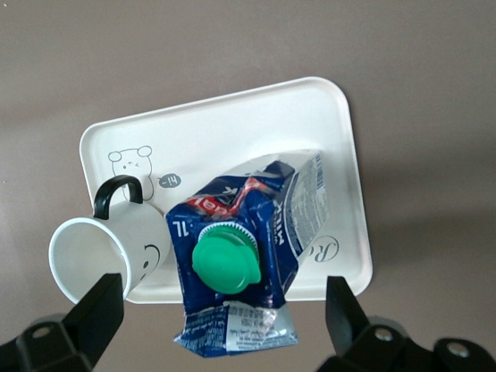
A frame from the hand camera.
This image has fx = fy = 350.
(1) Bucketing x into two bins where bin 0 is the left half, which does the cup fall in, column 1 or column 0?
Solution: Column 0
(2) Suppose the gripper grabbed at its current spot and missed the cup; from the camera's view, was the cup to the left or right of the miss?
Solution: Left
